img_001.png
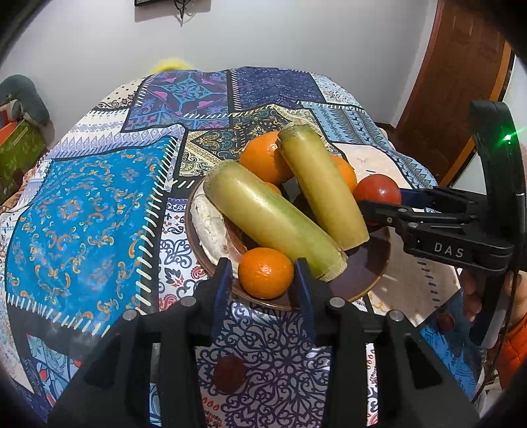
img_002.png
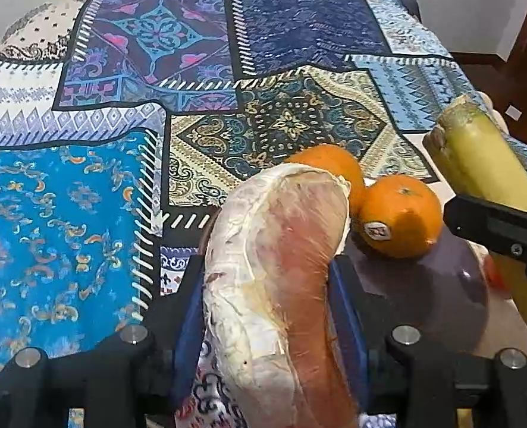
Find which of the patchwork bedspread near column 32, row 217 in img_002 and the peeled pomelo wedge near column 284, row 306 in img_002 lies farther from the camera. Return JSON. {"value": "patchwork bedspread"}
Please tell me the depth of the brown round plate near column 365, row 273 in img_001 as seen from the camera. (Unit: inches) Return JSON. {"value_in": 5.6}
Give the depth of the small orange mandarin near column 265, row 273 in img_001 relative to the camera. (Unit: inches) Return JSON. {"value_in": 4.3}
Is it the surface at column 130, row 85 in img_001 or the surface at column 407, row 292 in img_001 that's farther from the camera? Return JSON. {"value": "surface at column 130, row 85 in img_001"}
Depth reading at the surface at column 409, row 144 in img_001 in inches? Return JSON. {"value_in": 63.3}
